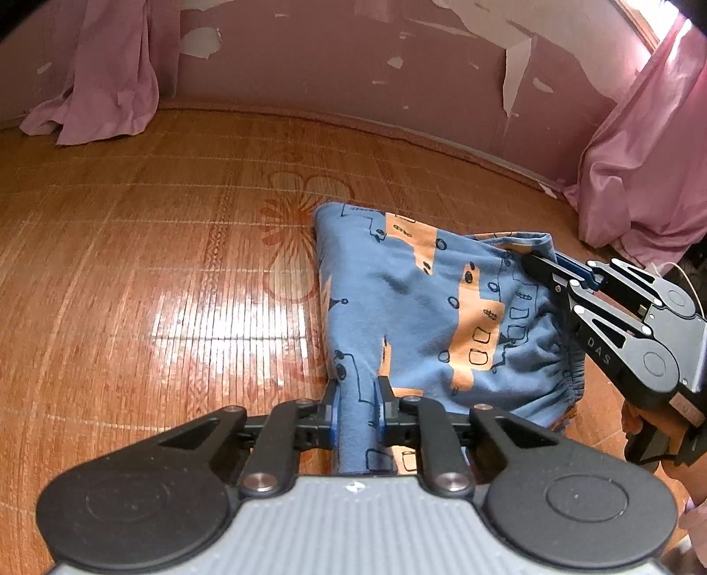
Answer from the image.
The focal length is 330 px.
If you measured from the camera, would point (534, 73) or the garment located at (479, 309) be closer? the garment located at (479, 309)
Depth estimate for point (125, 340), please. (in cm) 17.2 cm
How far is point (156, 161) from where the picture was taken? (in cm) 29.9 cm
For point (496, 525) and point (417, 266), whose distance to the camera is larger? point (417, 266)
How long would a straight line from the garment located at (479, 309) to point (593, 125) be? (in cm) 82.1 cm
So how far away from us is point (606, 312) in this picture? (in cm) 16.9 cm
